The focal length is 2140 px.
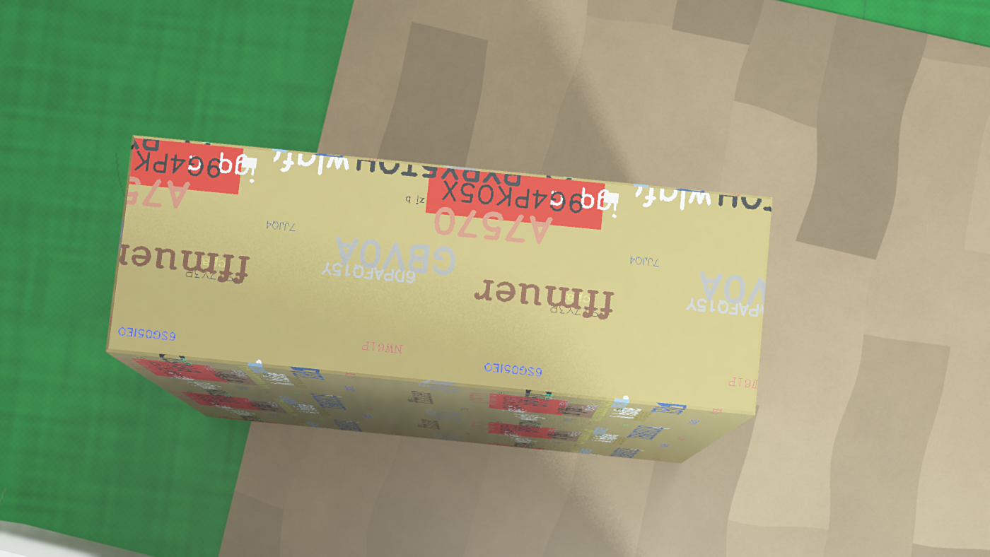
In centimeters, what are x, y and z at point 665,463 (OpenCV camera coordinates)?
(6.1, 6.7, 77.1)

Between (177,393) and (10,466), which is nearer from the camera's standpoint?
(177,393)

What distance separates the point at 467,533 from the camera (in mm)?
767

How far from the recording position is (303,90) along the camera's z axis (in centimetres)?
79.2

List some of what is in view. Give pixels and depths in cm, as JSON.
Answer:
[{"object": "box", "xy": [440, 299], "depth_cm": 56.6}]

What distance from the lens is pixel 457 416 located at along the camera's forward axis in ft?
2.171

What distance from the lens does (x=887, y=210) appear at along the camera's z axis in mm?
785

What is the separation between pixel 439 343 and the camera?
0.564m

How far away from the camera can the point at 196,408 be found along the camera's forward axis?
2.410ft

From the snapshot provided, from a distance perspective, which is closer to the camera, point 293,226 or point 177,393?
point 293,226

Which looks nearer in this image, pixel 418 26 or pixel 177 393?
pixel 177 393

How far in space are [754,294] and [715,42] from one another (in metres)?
0.245

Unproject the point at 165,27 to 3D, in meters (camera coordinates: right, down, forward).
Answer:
(-0.122, -0.093, 0.795)

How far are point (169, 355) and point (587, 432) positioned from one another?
0.527ft

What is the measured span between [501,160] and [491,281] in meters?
0.225

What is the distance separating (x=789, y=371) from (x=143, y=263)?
0.957ft

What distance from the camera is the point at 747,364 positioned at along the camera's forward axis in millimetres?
564

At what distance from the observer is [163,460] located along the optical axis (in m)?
0.772
